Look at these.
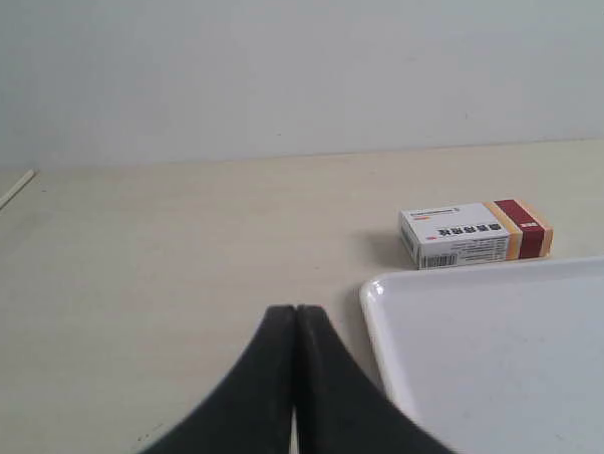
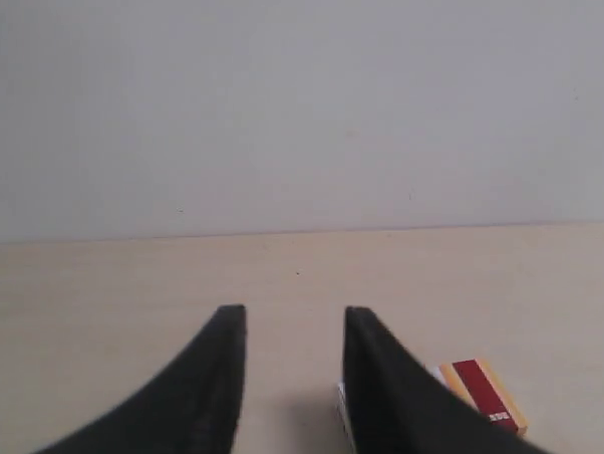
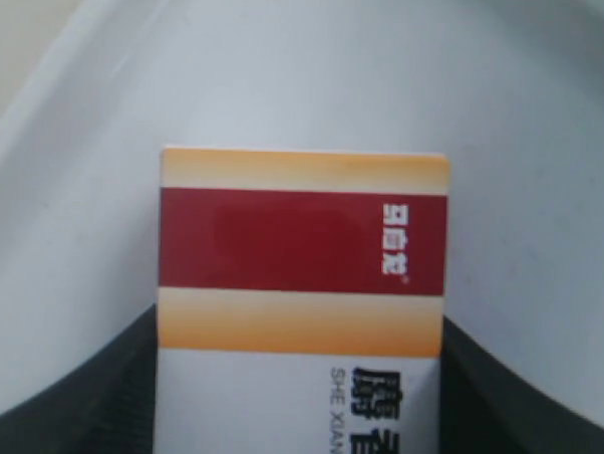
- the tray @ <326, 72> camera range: 129 mm.
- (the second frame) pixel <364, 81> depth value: 461 mm.
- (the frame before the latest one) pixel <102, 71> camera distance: 415 mm.
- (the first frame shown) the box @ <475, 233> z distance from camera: 442 mm.
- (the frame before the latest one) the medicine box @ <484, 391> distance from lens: 374 mm.
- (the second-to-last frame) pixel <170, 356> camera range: 418 mm.
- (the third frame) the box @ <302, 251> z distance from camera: 97 mm.
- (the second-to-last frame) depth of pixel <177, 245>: 537 mm.
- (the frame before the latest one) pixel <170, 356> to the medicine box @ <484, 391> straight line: 249 mm.
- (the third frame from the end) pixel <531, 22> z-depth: 603 mm.
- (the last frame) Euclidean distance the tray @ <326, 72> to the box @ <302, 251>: 56 mm.
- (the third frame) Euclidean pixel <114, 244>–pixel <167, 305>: 43 mm.
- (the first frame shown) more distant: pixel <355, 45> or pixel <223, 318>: Pixel <355, 45>.
